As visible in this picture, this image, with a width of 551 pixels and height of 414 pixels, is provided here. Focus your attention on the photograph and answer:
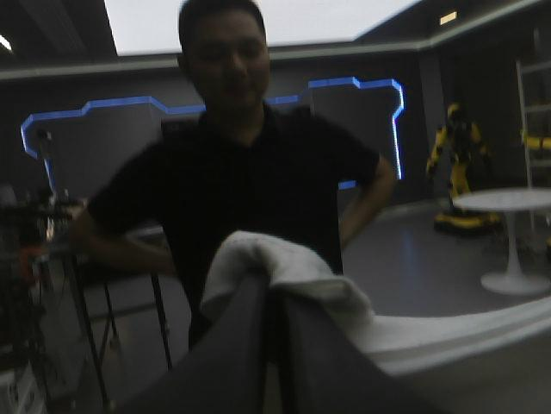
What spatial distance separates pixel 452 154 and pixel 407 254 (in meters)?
1.198

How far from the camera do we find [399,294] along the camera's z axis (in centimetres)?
315.0

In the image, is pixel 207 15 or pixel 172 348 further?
pixel 172 348

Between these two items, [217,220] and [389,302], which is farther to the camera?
[389,302]

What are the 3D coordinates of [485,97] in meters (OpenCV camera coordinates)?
(2.554, -1.055, 5.156)

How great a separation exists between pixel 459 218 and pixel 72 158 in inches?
164.02

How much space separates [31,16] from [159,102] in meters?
1.896

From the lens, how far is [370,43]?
17.684 feet

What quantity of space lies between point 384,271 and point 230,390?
380.3 centimetres

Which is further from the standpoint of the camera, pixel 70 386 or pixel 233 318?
pixel 70 386

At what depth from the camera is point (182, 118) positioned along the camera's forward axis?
5.046 meters

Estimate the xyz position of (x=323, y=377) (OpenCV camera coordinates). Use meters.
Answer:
(0.008, 0.030, 0.068)

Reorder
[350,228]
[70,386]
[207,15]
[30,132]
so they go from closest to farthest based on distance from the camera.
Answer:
[207,15], [350,228], [70,386], [30,132]

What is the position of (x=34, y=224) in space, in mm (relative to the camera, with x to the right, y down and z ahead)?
(-1307, 213, 2359)

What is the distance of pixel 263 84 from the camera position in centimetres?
83.3

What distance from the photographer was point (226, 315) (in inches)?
3.52

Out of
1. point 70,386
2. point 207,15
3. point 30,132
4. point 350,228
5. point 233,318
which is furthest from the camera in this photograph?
point 30,132

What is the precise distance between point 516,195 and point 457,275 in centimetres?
76.6

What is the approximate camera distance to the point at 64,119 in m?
4.763

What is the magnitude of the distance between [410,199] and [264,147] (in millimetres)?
5081

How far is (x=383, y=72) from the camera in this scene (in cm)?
550.6

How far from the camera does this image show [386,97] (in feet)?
18.148

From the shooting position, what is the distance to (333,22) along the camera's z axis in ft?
13.841
